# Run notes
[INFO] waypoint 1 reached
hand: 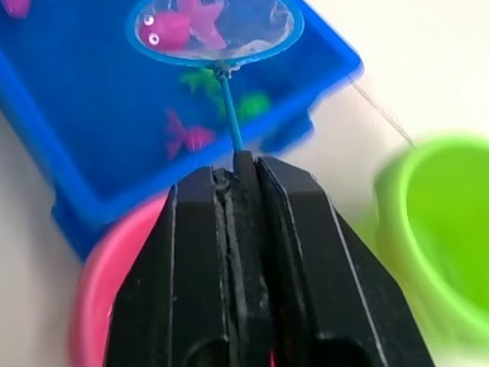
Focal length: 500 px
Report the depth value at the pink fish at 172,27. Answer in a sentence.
From the viewpoint of this photo, the pink fish at 172,27 is 208 millimetres away.

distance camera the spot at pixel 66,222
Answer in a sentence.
Looking through the camera, the spot at pixel 66,222 is about 263 millimetres away.

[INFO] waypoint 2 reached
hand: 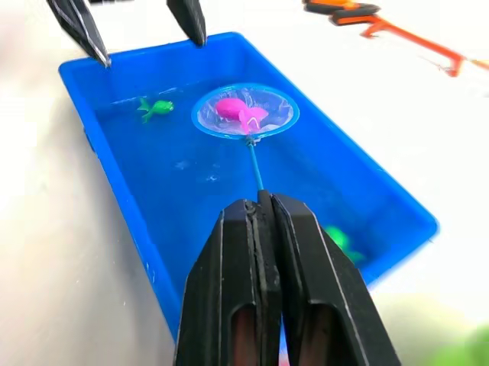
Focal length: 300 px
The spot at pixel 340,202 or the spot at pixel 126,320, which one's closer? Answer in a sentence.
Of the spot at pixel 126,320 and the spot at pixel 340,202, the camera is closer to the spot at pixel 126,320.

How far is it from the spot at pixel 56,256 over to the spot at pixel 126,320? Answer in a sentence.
The distance separating the spot at pixel 56,256 and the spot at pixel 126,320 is roughly 78 millimetres.

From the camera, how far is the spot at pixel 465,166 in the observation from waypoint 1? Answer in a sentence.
The picture puts the spot at pixel 465,166 in the observation from waypoint 1 at a depth of 286 millimetres.

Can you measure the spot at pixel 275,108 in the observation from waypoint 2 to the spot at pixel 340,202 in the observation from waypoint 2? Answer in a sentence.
Taking depth into account, the spot at pixel 275,108 in the observation from waypoint 2 and the spot at pixel 340,202 in the observation from waypoint 2 are 103 millimetres apart.

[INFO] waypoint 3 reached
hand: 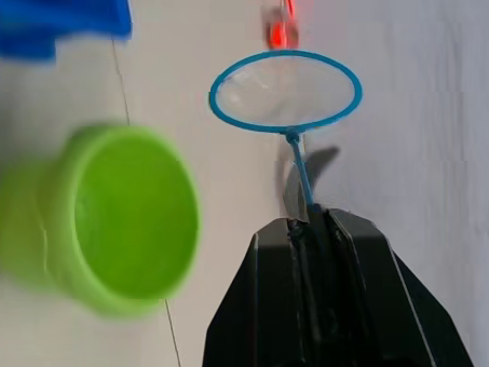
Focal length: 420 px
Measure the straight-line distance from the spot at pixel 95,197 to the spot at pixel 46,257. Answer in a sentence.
As the crow flies, the spot at pixel 95,197 to the spot at pixel 46,257 is 79 millimetres.

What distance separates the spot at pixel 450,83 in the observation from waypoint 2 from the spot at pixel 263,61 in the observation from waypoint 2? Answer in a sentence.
A straight line from the spot at pixel 450,83 in the observation from waypoint 2 to the spot at pixel 263,61 in the observation from waypoint 2 would be 356 millimetres long.

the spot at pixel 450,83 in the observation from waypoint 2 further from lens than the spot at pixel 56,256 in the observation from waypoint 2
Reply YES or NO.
YES.

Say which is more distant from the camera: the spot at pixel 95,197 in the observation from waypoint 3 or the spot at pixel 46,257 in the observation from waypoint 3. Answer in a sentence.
Between the spot at pixel 95,197 in the observation from waypoint 3 and the spot at pixel 46,257 in the observation from waypoint 3, the object deeper in the scene is the spot at pixel 95,197 in the observation from waypoint 3.

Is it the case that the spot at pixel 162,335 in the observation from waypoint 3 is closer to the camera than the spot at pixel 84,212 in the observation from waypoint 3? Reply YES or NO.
NO.

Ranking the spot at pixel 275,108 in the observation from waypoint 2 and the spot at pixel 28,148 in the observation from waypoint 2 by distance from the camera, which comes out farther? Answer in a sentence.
Of the two, the spot at pixel 275,108 in the observation from waypoint 2 and the spot at pixel 28,148 in the observation from waypoint 2, the farther is the spot at pixel 28,148 in the observation from waypoint 2.

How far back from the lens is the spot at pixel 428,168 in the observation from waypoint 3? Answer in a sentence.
The camera depth at the spot at pixel 428,168 in the observation from waypoint 3 is 648 millimetres.

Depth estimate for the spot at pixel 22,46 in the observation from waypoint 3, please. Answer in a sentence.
Looking through the camera, the spot at pixel 22,46 in the observation from waypoint 3 is about 251 millimetres away.

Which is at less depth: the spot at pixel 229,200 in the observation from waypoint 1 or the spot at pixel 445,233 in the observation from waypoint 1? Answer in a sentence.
Of the spot at pixel 229,200 in the observation from waypoint 1 and the spot at pixel 445,233 in the observation from waypoint 1, the lower depth value goes to the spot at pixel 229,200 in the observation from waypoint 1.

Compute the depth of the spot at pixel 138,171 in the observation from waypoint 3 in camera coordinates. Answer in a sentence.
The spot at pixel 138,171 in the observation from waypoint 3 has a depth from the camera of 271 millimetres.

